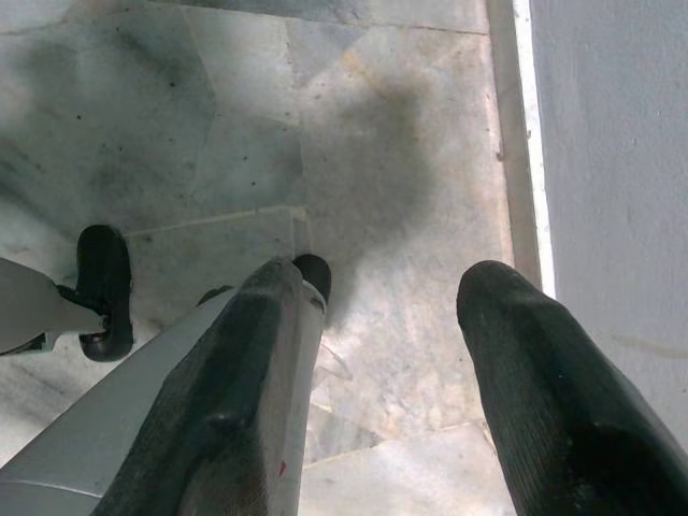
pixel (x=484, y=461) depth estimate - 66 cm
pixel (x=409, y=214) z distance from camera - 64 cm
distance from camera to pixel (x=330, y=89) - 63 cm
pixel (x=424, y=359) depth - 65 cm
